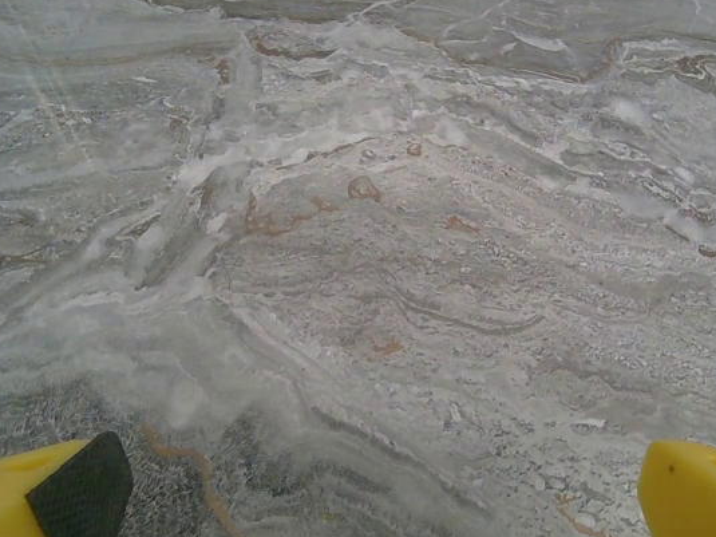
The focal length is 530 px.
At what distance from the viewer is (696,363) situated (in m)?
0.170

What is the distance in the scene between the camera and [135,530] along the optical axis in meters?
0.141

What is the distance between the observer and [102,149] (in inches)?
9.43

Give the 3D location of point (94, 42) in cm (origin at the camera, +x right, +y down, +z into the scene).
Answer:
(-14.8, -12.7, 29.7)

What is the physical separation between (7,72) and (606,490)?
0.331 meters

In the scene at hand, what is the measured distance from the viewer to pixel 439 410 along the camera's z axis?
161 mm

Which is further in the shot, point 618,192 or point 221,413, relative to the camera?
point 618,192

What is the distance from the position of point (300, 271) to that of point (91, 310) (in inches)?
2.92

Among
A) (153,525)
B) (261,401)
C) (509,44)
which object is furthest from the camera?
(509,44)

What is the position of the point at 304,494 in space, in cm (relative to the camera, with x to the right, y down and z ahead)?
(-1.5, 6.3, 14.7)

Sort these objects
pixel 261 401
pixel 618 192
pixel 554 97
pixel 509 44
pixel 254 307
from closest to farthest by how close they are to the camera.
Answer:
pixel 261 401, pixel 254 307, pixel 618 192, pixel 554 97, pixel 509 44

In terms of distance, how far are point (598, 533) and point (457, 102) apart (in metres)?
0.196

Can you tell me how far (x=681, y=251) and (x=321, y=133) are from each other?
0.523 feet

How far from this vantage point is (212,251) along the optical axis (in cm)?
20.2

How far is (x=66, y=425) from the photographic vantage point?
0.524ft

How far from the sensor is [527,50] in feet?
0.948

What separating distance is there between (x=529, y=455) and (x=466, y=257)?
76 mm

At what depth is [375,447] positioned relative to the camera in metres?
0.155

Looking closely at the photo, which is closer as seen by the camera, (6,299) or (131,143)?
(6,299)

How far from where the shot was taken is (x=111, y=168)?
232 mm

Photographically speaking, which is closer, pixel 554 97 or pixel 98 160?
pixel 98 160

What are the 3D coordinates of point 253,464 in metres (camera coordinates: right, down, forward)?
(-0.030, 0.057, 0.152)

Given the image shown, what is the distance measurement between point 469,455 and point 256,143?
0.162m
